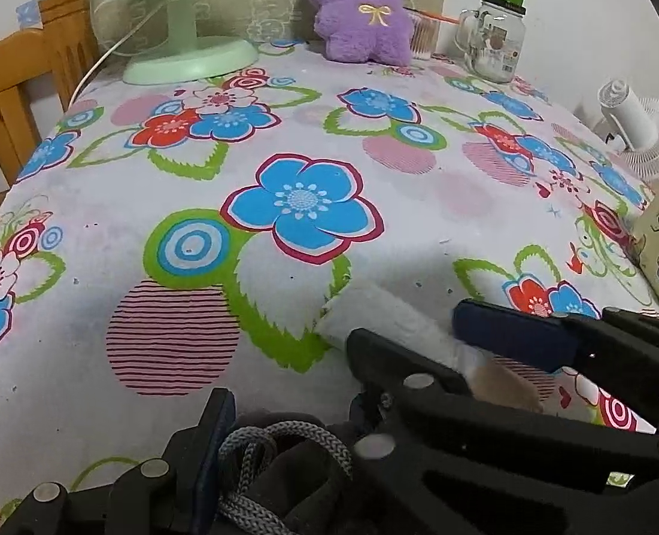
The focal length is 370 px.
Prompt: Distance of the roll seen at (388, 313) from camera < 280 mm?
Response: yes

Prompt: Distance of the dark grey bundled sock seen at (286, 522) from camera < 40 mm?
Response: no

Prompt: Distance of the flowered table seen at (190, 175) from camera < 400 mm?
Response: yes

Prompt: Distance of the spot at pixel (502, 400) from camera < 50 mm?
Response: no

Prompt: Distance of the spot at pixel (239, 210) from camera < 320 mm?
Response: yes

